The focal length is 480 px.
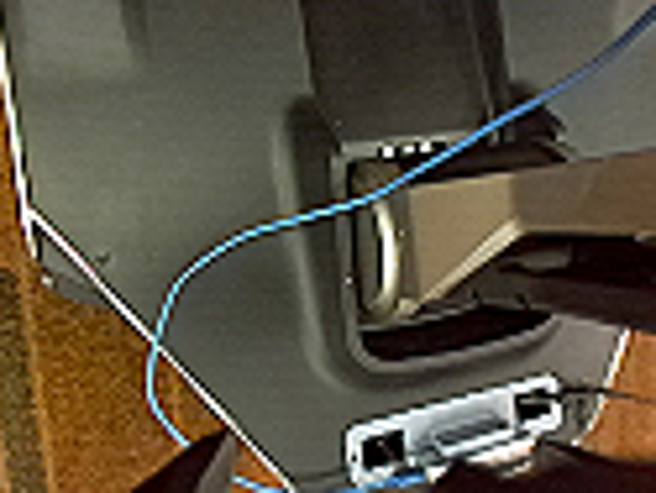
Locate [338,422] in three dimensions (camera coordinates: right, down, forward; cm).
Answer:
(0.8, 14.7, 39.9)

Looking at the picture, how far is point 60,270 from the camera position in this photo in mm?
352

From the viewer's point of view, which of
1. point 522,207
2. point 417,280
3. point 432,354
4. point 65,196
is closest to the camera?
point 522,207

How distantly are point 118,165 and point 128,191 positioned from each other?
21mm

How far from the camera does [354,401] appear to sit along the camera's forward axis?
402 millimetres

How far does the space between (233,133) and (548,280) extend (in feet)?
0.811

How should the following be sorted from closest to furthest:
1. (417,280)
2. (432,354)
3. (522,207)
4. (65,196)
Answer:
(522,207), (417,280), (65,196), (432,354)

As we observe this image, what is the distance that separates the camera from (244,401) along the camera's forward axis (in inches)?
14.77

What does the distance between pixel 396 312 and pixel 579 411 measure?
0.265 meters

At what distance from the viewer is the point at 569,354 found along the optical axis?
18.82 inches

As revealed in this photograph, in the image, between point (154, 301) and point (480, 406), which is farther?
point (480, 406)

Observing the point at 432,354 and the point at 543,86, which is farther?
the point at 543,86

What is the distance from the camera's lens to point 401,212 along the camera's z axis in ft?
1.005

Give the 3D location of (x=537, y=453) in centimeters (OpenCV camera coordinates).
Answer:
(20.2, 20.1, 47.1)

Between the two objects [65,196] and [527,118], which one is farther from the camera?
[527,118]

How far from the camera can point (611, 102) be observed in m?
0.491

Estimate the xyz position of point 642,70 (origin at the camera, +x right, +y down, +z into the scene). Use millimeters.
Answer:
(320, -180, 502)

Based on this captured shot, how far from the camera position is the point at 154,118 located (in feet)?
1.165

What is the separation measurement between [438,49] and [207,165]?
251mm

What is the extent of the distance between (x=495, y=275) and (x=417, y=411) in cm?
19.9

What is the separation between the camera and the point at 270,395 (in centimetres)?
38.0

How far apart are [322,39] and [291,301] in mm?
236

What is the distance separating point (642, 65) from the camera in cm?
50.2
